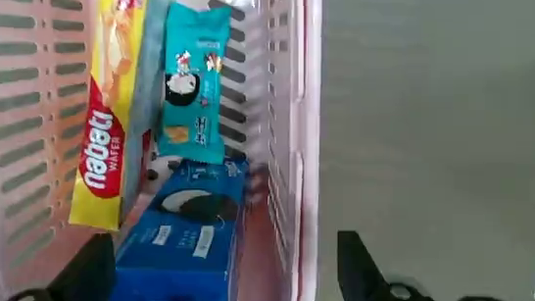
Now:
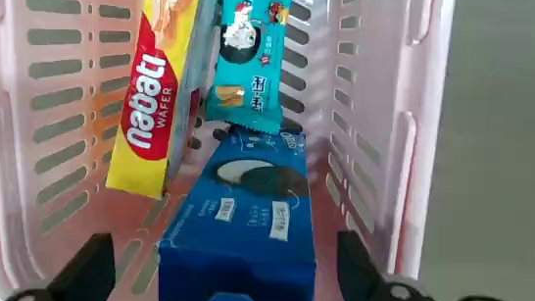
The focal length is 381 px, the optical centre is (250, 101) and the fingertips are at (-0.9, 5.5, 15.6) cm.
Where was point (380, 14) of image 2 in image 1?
[284, 69]
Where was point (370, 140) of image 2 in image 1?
[283, 171]
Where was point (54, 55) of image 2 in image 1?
[17, 117]
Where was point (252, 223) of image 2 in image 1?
[180, 245]
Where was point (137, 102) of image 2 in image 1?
[91, 150]
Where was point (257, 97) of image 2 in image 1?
[200, 134]
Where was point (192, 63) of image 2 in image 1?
[138, 112]
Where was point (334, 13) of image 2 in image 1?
[265, 56]
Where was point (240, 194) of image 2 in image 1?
[177, 221]
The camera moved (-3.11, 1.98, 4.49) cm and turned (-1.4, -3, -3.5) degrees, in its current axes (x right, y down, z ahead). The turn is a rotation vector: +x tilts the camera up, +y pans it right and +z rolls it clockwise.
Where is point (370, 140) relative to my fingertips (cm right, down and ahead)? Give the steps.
Match in image 1: (283, 171)
Lens distortion: small
Without the rotation = (283, 171) rotated by (1.4, 3, 3.5) degrees = (299, 164)
Parallax in x = 299 - 370 = -71 px
Pixels from centre = 299 - 250 = 49 px
Depth = (focal length * move right - pixels from centre * move ahead) / parallax = (381 * (-3.11) - 49 * 4.49) / (-71) = (-1184.91 - 220.01) / (-71) = -1404.92 / (-71) = 19.8 cm
Right of the camera = (x - centre x) * depth / focal length = (370 - 250) * 19.8 / 381 = 6.2 cm
Down from the camera = (y - centre y) * depth / focal length = (140 - 101) * 19.8 / 381 = 2.0 cm
Offset = (right, down, depth) - fingertips = (6.2, 2.0, 19.8) - (-0.9, 5.5, 15.6) = (7.1, -3.5, 4.2) cm
Is that point where the fingertips would close? no
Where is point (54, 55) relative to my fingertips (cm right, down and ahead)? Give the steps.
Match in image 1: (17, 117)
Lens distortion: small
Without the rotation = (17, 117) rotated by (1.4, 3, 3.5) degrees = (43, 94)
Parallax in y = 94 - 55 = 39 px
Pixels from centre = 94 - 101 = -7 px
Depth = (focal length * move down - pixels from centre * move ahead) / parallax = (381 * 1.98 - (-7) * 4.49) / 39 = (754.38 - (-31.43)) / 39 = 785.81 / 39 = 20.1 cm
Right of the camera = (x - centre x) * depth / focal length = (54 - 250) * 20.1 / 381 = -10.3 cm
Down from the camera = (y - centre y) * depth / focal length = (55 - 101) * 20.1 / 381 = -2.4 cm
Offset = (right, down, depth) - fingertips = (-10.3, -2.4, 20.1) - (-0.9, 5.5, 15.6) = (-9.4, -7.9, 4.5) cm
Is that point where the fingertips would close? no
